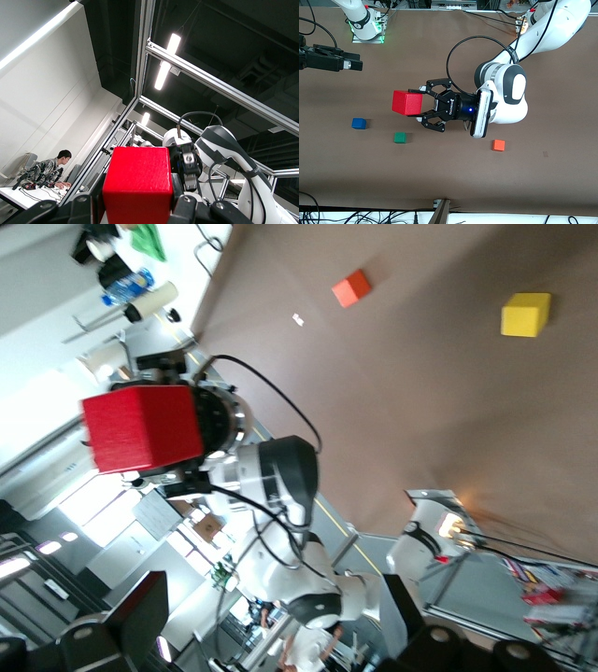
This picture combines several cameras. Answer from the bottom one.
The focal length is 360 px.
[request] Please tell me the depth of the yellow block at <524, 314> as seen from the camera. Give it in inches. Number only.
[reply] 21.8
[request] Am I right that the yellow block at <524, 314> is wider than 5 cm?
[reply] Yes
